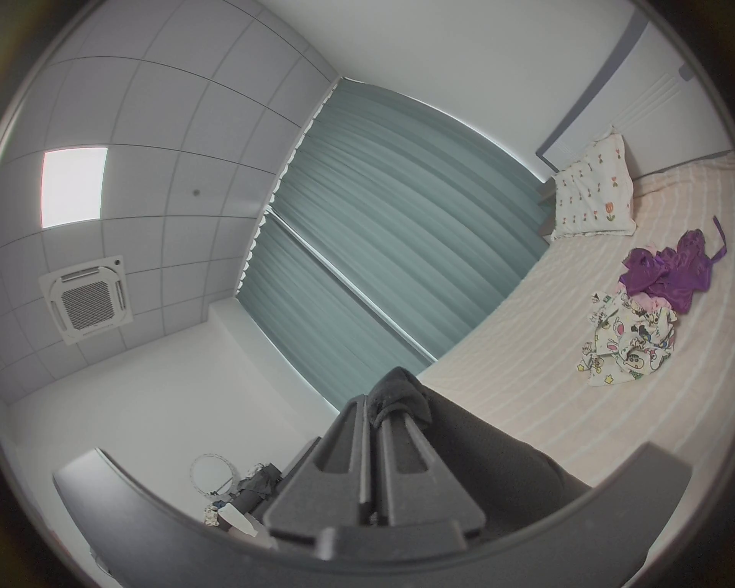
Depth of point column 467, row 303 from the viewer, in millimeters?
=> 1590 mm
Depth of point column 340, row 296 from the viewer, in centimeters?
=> 207.2 cm
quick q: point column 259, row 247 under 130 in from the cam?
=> yep
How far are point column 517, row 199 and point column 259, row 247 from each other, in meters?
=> 2.880 m
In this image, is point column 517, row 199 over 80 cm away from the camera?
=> yep
